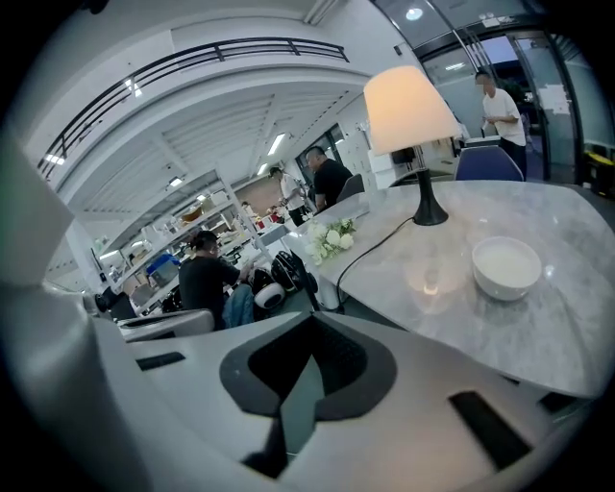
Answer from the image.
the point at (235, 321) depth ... 96.8 centimeters
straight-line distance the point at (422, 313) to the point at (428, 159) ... 326.1 centimeters
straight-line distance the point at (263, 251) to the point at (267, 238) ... 91.2 centimeters
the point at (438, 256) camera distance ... 22.5 centimeters
